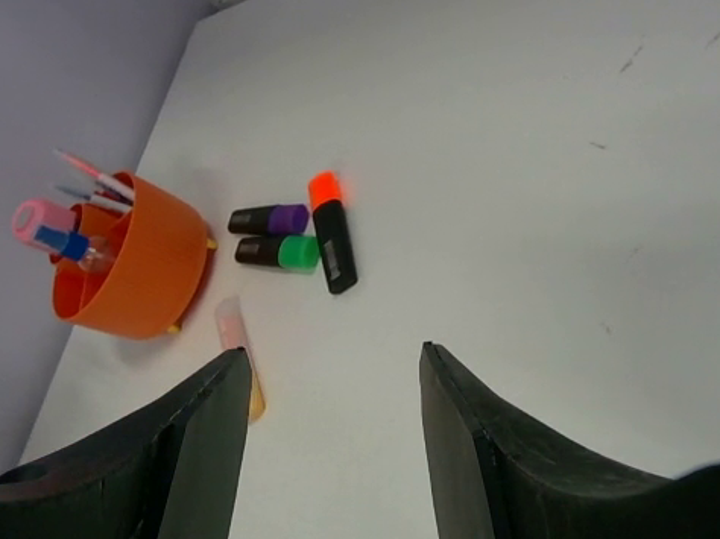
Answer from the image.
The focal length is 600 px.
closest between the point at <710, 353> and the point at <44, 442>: the point at <710, 353>
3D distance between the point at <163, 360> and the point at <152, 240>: 0.128 meters
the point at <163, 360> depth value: 0.574 meters
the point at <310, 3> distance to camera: 0.633 meters
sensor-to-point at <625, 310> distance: 0.292 meters
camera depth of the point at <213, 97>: 0.715 meters
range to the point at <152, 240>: 0.515 meters
